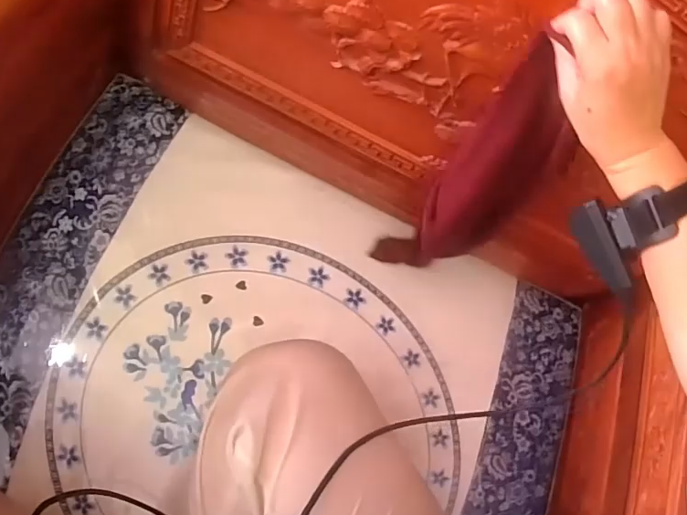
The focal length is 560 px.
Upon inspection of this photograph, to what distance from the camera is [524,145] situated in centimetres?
42.0

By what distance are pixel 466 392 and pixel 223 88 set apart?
1.391 feet

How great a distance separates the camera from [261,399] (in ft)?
1.403

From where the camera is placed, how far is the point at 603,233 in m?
0.352

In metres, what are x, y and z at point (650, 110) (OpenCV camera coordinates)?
(0.195, -0.095, 0.314)

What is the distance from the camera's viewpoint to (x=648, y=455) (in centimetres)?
48.8

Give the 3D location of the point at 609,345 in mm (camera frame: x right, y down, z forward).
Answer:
(318, 113, 624)

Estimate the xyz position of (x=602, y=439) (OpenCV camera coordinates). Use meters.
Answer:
(0.281, 0.214, 0.567)

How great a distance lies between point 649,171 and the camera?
32.0 centimetres

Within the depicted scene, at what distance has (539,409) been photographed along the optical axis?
633mm

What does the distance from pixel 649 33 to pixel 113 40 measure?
54.9cm

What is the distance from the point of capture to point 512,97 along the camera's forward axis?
15.33 inches

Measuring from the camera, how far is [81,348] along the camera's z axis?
0.514 meters

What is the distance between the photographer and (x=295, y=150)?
1.982 ft

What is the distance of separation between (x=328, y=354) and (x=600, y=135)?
291 millimetres
